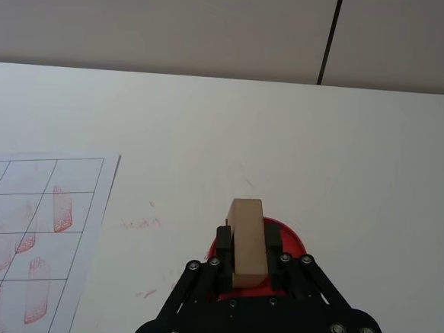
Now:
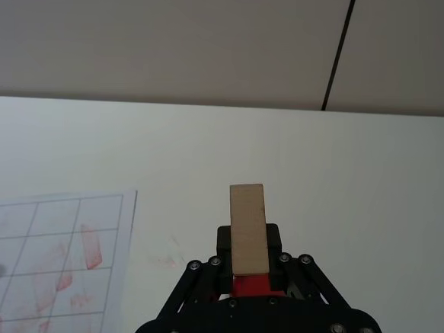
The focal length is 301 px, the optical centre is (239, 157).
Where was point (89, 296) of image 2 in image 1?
[52, 261]
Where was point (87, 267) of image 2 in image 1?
[55, 230]
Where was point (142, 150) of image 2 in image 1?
[131, 116]
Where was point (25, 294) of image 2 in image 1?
out of view
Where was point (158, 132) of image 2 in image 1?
[150, 100]
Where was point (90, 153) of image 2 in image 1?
[74, 116]
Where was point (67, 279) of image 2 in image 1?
[30, 241]
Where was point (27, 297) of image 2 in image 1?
out of view
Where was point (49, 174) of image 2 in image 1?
[27, 133]
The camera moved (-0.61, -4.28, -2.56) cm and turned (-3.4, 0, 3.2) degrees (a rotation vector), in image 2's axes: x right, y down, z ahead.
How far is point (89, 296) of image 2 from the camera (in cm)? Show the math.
Match in image 1: (52, 261)
Lens distortion: small
Without the rotation = (52, 261) rotated by (3.4, 0, -3.2) degrees = (61, 251)
Shift in y = 251 − 296 = -45 px
Pixels from centre = 251 − 157 = 94 px
Depth = (focal length × move down − pixels from centre × move ahead) ÷ shift = (301 × (-4.28) − 94 × (-2.56)) ÷ (-45) = (-1288.28 − (-240.64)) ÷ (-45) = -1047.64 ÷ (-45) = 23.3 cm
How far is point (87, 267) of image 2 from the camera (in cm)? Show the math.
Match in image 1: (55, 230)
Lens distortion: small
Without the rotation = (55, 230) rotated by (3.4, 0, -3.2) degrees = (61, 221)
Shift in y = 221 − 267 = -46 px
Pixels from centre = 221 − 157 = 64 px
Depth = (focal length × move down − pixels from centre × move ahead) ÷ shift = (301 × (-4.28) − 64 × (-2.56)) ÷ (-46) = (-1288.28 − (-163.84)) ÷ (-46) = -1124.44 ÷ (-46) = 24.4 cm
